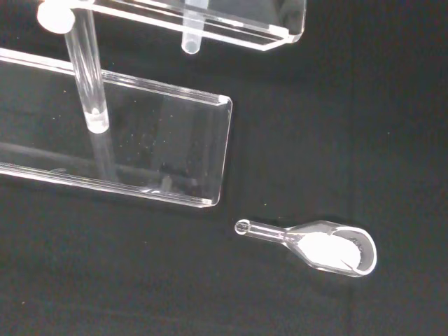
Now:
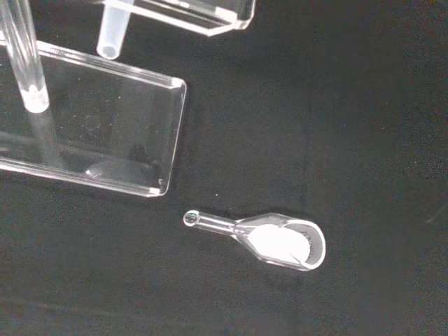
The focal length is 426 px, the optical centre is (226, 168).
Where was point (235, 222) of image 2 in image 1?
[285, 230]
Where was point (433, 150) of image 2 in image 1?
out of view
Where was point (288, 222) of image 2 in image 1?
[337, 229]
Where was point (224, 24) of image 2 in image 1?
[277, 39]
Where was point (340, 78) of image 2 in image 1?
[382, 88]
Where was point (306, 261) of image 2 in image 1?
[358, 267]
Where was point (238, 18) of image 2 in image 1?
[290, 33]
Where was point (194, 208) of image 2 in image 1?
[244, 217]
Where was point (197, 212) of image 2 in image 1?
[247, 221]
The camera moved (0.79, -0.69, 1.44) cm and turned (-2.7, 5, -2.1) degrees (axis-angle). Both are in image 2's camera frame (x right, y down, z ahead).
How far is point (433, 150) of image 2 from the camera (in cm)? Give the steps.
In image 1: out of view, so can't triangulate
Depth ≈ 39.6 cm
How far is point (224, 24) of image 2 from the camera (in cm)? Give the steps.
In image 1: (277, 39)
Lens distortion: small
With the camera's turn undone = (277, 39) rotated by (2.7, -5, 2.1) degrees = (245, 19)
Disparity in x = 245 − 224 = 21 px
Pixels from centre = 245 − 226 = 19 px
Depth = (focal length × move right − pixels from centre × move ahead) ÷ disparity = (426 × 0.79 − 19 × 1.44) ÷ 21 = (336.54 − 27.36) ÷ 21 = 309.18 ÷ 21 = 14.7 cm
